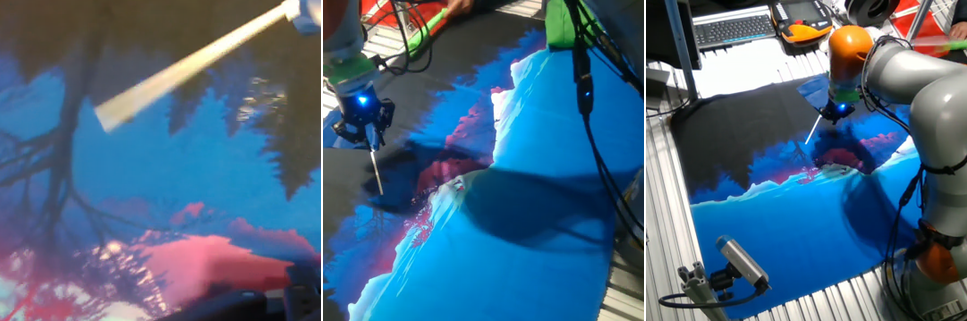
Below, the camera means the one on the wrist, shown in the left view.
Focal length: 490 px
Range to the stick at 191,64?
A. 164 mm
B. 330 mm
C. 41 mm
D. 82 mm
B.
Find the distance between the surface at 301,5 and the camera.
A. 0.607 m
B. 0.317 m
B.
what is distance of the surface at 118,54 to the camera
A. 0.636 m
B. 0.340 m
B.
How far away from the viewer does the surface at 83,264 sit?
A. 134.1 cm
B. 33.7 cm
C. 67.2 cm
B.
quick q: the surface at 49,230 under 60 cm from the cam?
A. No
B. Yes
B.
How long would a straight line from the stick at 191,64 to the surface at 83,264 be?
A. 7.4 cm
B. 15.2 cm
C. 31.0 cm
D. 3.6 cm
B.
